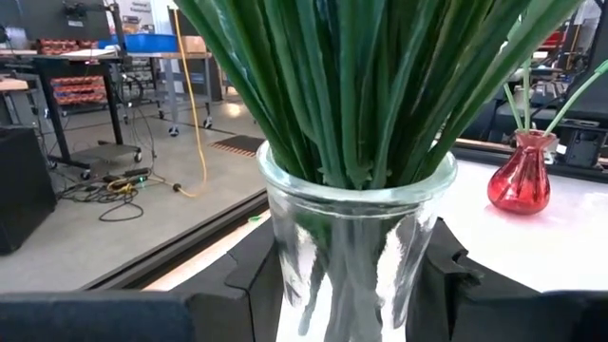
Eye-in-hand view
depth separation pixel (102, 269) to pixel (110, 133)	188 cm
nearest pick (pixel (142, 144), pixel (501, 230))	pixel (501, 230)
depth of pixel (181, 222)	194 cm
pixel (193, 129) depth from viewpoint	400 cm
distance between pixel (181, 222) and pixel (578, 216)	194 cm
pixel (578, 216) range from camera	39 cm
